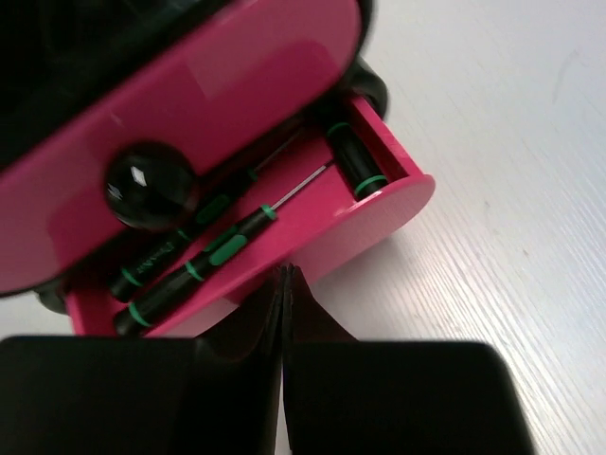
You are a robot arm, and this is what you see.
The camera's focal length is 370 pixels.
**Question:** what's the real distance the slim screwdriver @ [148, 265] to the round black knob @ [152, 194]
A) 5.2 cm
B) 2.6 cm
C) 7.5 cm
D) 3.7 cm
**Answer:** C) 7.5 cm

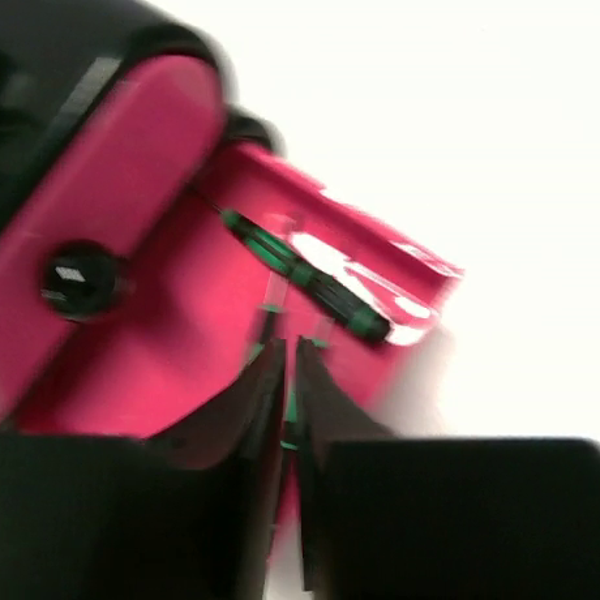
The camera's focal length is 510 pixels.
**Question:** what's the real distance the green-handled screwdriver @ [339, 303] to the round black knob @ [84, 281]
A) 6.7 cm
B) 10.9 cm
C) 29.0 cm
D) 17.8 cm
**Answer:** B) 10.9 cm

